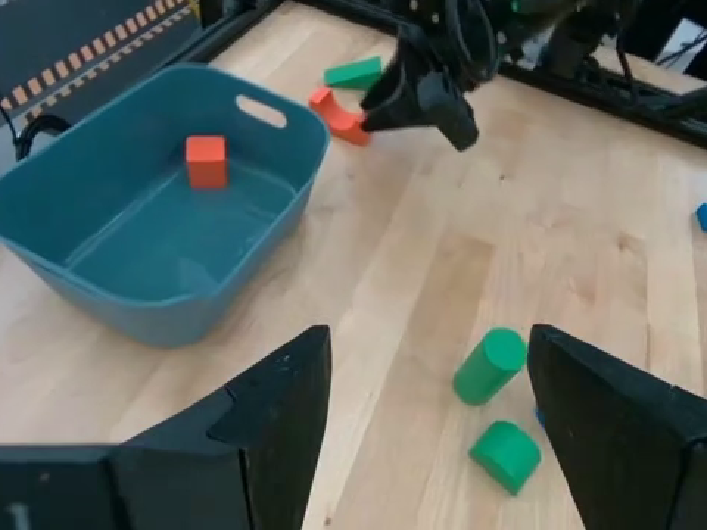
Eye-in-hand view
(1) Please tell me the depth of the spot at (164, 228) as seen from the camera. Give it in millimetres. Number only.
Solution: 378
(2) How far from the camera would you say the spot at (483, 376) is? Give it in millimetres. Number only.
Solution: 292
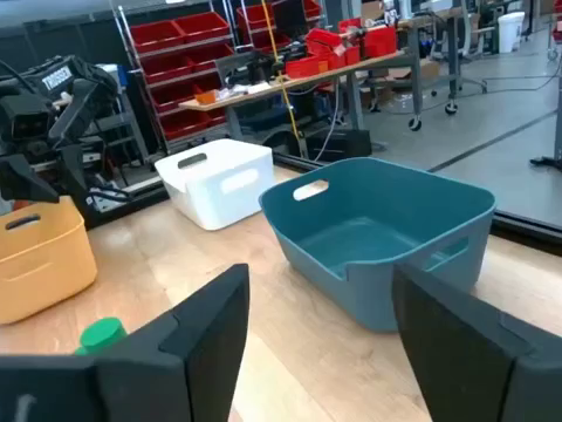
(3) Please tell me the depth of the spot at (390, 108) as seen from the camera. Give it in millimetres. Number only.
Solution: 4108
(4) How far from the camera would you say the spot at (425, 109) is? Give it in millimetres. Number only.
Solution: 4042
